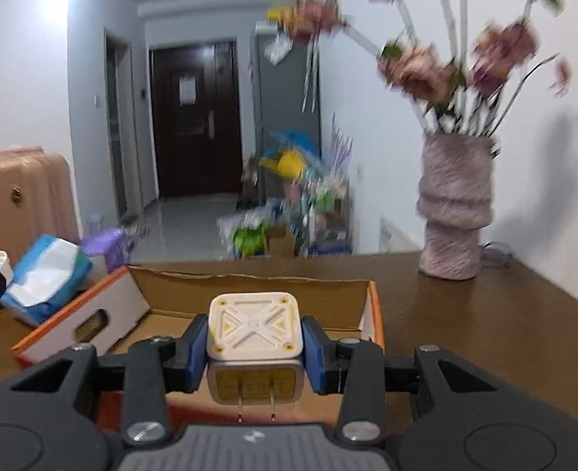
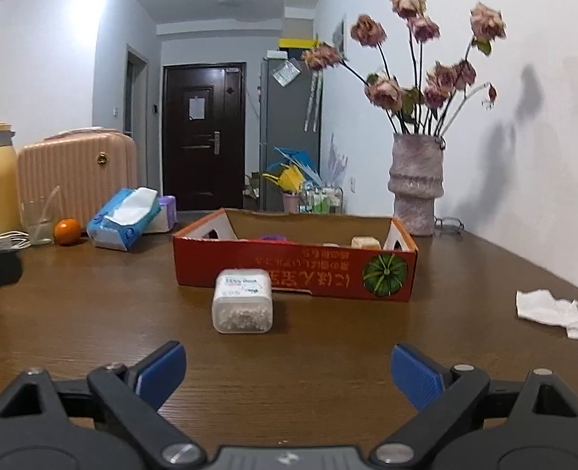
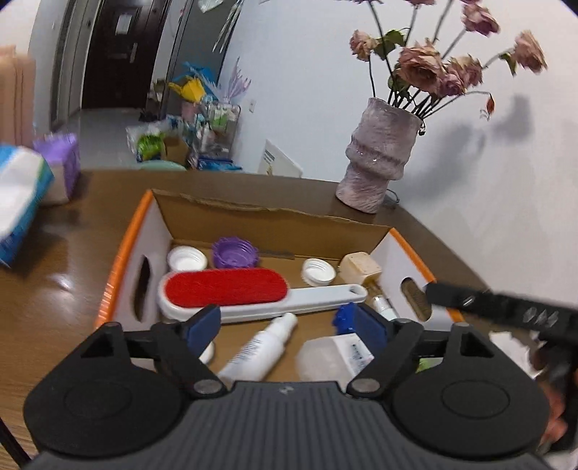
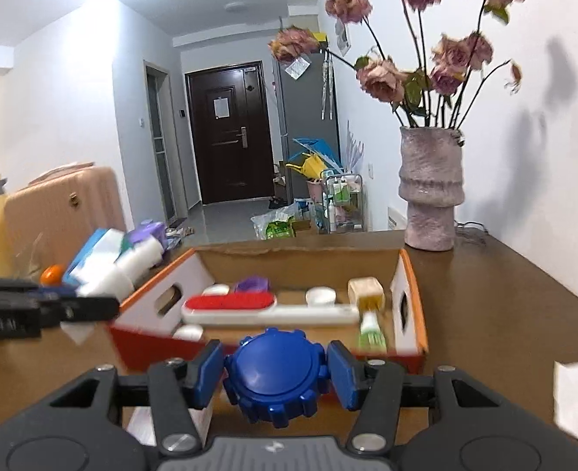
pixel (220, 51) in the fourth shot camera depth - 420.5 cm
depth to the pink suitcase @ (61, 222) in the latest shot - 58.4 cm
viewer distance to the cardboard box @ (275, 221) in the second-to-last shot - 32.8 cm
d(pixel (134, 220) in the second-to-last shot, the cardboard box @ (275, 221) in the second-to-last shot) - 16.6 cm
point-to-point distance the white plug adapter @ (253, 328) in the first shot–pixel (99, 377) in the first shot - 6.1 cm
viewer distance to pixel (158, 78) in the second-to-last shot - 333.9 cm
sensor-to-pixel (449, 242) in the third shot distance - 59.1 cm
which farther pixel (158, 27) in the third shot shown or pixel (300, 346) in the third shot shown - pixel (158, 27) in the third shot shown
